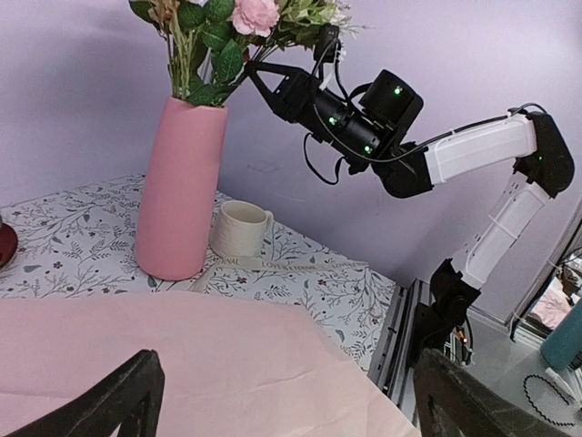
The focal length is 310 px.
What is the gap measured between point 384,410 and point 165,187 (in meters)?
0.414

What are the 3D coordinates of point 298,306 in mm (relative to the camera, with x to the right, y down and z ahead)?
(18, 154, 506)

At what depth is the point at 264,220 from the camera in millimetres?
591

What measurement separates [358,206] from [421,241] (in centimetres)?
17.7

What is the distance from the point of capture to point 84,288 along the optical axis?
1.245ft

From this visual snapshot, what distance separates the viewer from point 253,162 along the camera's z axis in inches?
33.13

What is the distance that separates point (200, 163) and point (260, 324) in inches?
9.72

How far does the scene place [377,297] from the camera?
1.978 feet

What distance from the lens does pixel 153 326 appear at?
371 millimetres

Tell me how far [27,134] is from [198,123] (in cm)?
39.9

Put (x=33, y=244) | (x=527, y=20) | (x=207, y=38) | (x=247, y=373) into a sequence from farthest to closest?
(x=527, y=20), (x=33, y=244), (x=247, y=373), (x=207, y=38)

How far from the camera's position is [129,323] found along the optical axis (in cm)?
36.0

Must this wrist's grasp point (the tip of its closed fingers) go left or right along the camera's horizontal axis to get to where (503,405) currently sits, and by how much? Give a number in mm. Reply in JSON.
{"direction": "right", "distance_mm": 53}

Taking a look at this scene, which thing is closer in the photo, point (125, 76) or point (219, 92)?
point (219, 92)

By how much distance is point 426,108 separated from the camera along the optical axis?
611 millimetres

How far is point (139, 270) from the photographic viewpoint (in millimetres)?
458

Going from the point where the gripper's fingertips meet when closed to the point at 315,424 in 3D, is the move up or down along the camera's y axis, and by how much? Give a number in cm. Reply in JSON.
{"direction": "down", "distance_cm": 19.5}

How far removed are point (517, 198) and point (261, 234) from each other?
0.439m

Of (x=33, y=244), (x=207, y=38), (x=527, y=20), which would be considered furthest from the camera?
(x=527, y=20)

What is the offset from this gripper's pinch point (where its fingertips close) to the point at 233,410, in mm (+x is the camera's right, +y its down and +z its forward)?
(-63, 170, 208)

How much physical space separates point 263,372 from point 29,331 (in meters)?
0.308

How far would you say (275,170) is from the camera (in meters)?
0.818

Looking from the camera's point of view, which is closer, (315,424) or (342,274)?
(315,424)

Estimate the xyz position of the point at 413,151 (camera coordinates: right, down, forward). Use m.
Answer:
(0.160, -0.080, 0.369)

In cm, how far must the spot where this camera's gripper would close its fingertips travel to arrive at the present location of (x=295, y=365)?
33.1

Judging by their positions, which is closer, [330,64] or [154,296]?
[330,64]

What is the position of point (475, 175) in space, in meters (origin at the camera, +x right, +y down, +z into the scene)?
(0.415, -0.087, 0.600)
